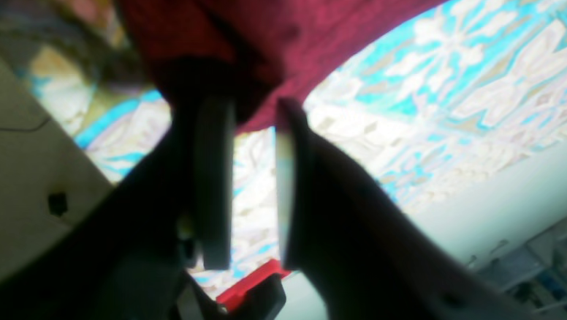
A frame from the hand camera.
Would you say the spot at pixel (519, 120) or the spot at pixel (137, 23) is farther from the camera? The spot at pixel (519, 120).
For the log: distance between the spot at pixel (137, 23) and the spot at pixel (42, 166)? 106.2 centimetres.
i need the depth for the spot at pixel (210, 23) 9.6 centimetres.
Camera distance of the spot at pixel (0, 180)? 94.8 centimetres.
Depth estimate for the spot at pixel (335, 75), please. 16.0 centimetres.
